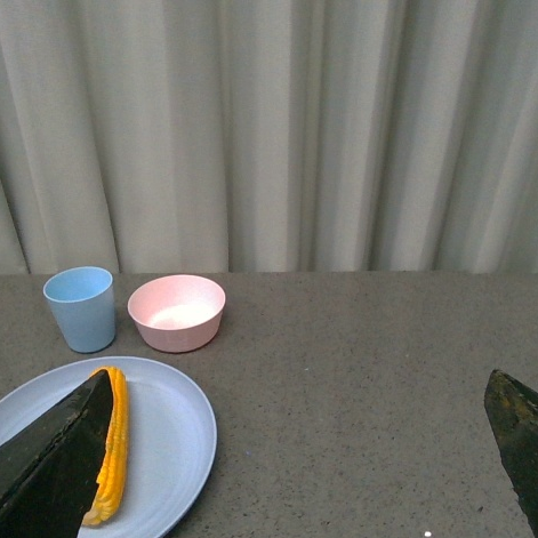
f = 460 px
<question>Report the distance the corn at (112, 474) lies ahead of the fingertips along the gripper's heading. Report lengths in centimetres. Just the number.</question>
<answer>15.7</answer>
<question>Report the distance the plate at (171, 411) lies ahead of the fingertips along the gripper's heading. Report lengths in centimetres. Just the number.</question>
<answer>24.5</answer>
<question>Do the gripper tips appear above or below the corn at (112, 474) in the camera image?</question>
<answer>above</answer>
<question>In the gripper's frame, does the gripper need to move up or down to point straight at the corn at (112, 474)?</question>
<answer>down</answer>
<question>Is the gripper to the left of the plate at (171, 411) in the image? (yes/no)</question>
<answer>no</answer>
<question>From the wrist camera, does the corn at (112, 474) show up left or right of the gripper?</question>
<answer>left</answer>
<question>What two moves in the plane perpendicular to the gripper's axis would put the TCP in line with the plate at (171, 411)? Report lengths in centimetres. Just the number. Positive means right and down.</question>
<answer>(-8.7, 26.6)</answer>
